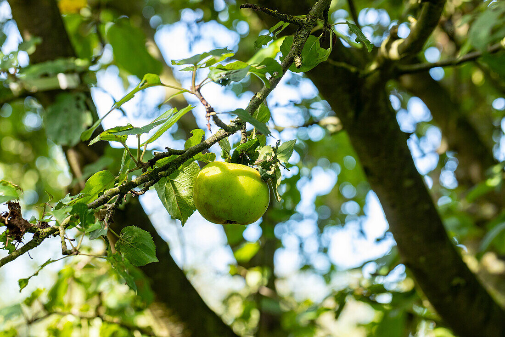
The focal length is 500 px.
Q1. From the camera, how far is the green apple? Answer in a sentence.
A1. The range from the camera to the green apple is 17.9 in.

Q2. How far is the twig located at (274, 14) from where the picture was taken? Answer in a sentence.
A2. Along the camera's viewing axis, the twig located at (274, 14) is 17.3 in out.

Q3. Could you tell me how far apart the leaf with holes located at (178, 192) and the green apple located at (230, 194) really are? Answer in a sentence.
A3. The 3D distance between the leaf with holes located at (178, 192) and the green apple located at (230, 194) comes to 2.7 in.

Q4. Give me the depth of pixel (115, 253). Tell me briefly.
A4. The camera's distance to pixel (115, 253) comes out to 17.8 in.

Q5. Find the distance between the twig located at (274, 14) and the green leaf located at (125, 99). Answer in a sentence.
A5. Going straight from the twig located at (274, 14) to the green leaf located at (125, 99) covers 5.9 in.

